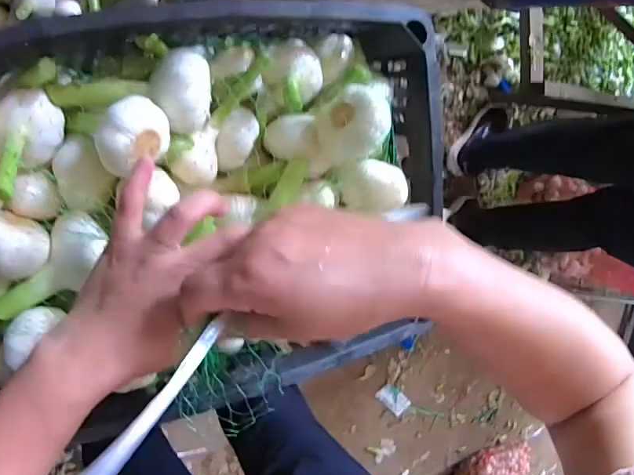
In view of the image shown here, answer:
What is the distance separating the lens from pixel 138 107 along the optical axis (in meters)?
0.271

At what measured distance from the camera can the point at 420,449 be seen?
1774 mm

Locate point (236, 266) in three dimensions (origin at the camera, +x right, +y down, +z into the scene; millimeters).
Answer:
(-36, 13, 216)

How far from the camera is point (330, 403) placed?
141.0 cm

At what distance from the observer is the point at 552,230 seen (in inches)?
56.84

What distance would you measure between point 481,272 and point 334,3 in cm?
24.0

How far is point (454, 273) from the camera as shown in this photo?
225mm

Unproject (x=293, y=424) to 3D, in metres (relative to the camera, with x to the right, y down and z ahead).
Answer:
(-0.029, 0.264, 0.651)

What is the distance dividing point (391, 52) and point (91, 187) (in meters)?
0.292

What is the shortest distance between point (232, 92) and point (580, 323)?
281mm

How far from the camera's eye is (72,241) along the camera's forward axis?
305 millimetres

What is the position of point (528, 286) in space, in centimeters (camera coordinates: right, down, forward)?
(11.8, 2.7, 25.1)

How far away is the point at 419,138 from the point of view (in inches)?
16.78

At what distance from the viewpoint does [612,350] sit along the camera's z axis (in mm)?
255

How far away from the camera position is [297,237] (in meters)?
0.221

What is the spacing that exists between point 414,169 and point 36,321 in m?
0.343
